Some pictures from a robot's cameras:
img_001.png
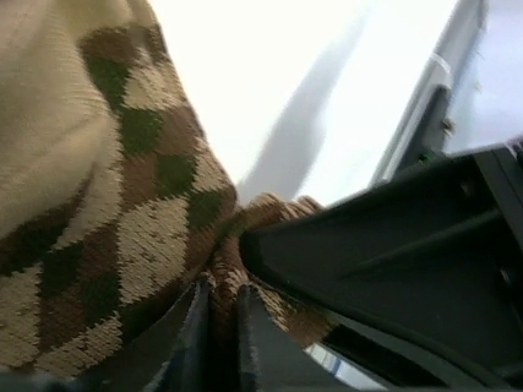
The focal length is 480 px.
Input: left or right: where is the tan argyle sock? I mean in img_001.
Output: Left
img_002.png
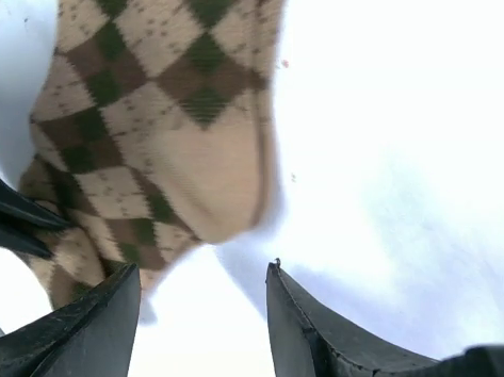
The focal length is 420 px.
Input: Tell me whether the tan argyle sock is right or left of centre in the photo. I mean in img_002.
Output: Left
